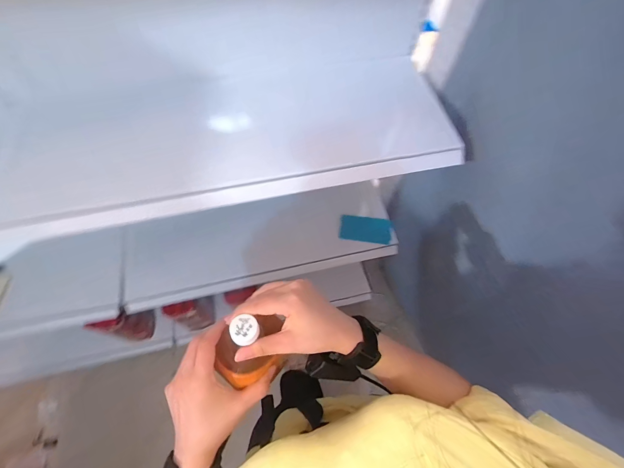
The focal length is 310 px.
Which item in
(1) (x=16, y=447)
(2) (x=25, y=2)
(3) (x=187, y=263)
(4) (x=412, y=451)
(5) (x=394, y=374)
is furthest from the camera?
(1) (x=16, y=447)

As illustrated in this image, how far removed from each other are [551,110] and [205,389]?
0.68 metres

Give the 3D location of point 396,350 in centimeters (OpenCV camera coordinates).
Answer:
(10.8, 14.9, 39.0)

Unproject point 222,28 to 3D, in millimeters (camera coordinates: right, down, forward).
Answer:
(-238, -548, 813)

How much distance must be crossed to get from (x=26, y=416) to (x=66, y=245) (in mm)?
1004

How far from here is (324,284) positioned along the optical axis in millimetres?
1445

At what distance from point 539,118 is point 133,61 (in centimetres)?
96.1

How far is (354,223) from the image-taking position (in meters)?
1.03

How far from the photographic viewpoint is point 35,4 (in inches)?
27.09

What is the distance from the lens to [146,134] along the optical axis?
92.2 cm

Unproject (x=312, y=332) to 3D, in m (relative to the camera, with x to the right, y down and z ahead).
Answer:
(0.000, 0.110, 0.340)

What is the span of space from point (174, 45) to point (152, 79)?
11.0cm

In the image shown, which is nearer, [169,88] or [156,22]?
[156,22]

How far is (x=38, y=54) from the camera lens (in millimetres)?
734

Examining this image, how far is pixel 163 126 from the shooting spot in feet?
3.03

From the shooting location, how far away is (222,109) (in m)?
0.93

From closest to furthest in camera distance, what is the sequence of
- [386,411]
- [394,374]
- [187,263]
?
[386,411] < [394,374] < [187,263]

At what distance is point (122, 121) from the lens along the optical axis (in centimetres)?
88.2

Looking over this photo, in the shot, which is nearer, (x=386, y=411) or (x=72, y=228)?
(x=386, y=411)

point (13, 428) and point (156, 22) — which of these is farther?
point (13, 428)

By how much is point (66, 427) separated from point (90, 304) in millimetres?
669

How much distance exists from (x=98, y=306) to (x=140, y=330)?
0.30 meters

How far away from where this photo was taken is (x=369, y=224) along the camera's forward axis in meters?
1.02
